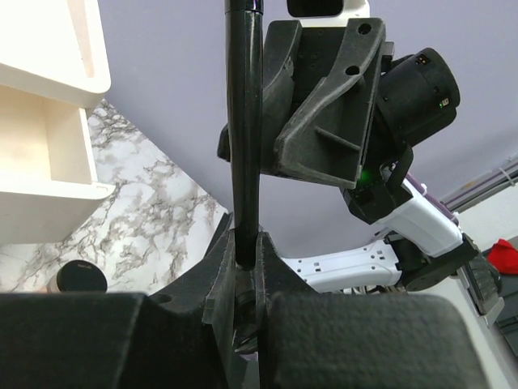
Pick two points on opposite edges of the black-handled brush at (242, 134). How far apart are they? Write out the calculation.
Real span ≈ 1.3 cm
Edges: (229, 134), (261, 134)
Span in the image = 261 − 229 = 32 px
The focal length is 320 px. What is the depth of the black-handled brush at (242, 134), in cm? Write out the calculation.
Distance from the camera = focal length × real span ÷ span in the image = 320 × 1.3 ÷ 32 = 13.0 cm
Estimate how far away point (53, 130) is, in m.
0.312
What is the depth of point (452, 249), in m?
0.452
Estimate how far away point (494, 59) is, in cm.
57.5
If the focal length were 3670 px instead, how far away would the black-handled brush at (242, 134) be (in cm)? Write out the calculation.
Distance from the camera = focal length × real span ÷ span in the image = 3670 × 1.3 ÷ 32 = 149.1 cm
